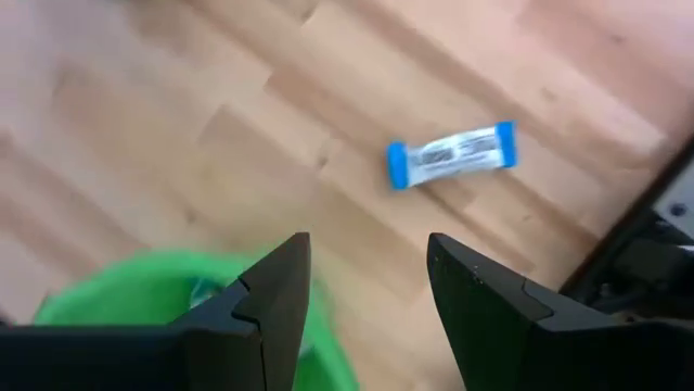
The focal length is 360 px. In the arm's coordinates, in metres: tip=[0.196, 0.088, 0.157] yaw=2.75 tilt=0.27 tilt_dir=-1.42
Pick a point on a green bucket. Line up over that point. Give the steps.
Green bucket: at (88, 303)
Spot straight below the gripper: (389, 190)
Error right in the image ≈ -0.135 m
Error up in the image ≈ -0.040 m
Image right, in the arm's axes = (cos(yaw), sin(yaw)) = (cos(2.75), sin(2.75)) = (-0.924, 0.382)
Image up, in the arm's axes = (-sin(yaw), cos(yaw)) = (-0.382, -0.924)
Move = error right · image right + error up · image up = -0.135 · (-0.924, 0.382) + (-0.040) · (-0.382, -0.924) = (0.140, -0.015) m
Target = tip + move = (0.196, 0.088) + (0.140, -0.015) = (0.336, 0.073) m
Distance to move = √(0.140² + (-0.015)²) = 0.141 m
Lined up to begin with (within 0.02 m)? 0.141 ≥ 0.02, so no
